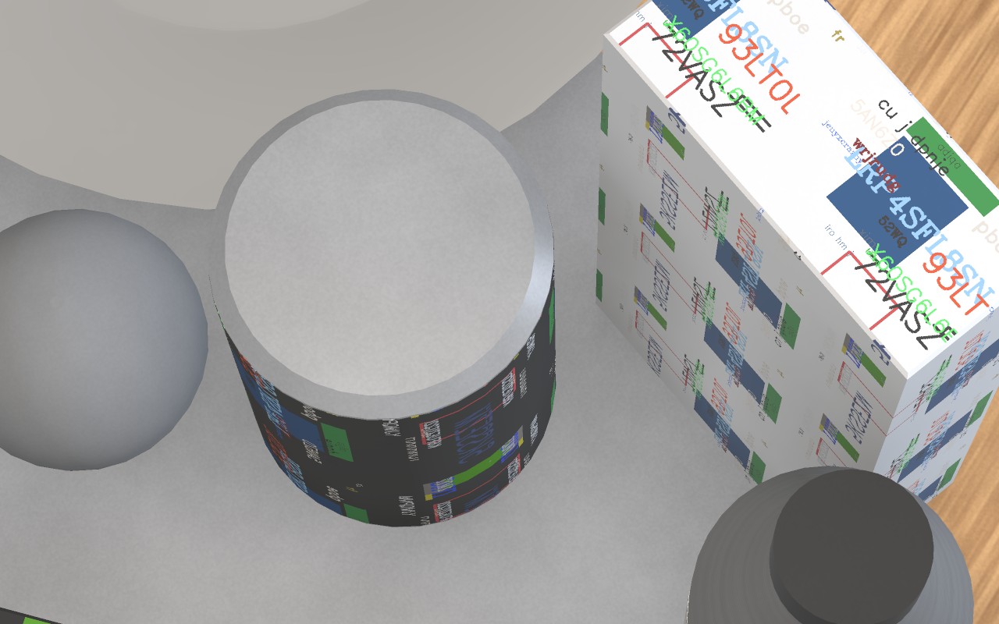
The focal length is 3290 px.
Q1. How far is the can at (389, 304) from where the picture was taken (cm)? Tell me briefly.
A1. I'd say 69.4 centimetres.

Q2. How far is the ball at (94, 340) from where the picture was taken (cm)? Tell me briefly.
A2. I'd say 74.6 centimetres.

Q3. How far is the box at (795, 242) from where the picture was taken (cm)? Tell me briefly.
A3. I'd say 62.2 centimetres.

Q4. How far is the spot at (596, 380) from where the picture was taken (cm)? Tell me briefly.
A4. I'd say 80.3 centimetres.

Q5. How far is the spot at (445, 245) from where the picture was taken (cm)? Tell me briefly.
A5. I'd say 69.8 centimetres.

Q6. How far is the spot at (300, 299) from where the picture was taken (cm)? Tell me briefly.
A6. I'd say 69.5 centimetres.

Q7. Give an estimate of the distance between the box at (795, 242) and the can at (389, 304). (Unit: cm) Tell me briefly.
A7. I'd say 10.8 centimetres.

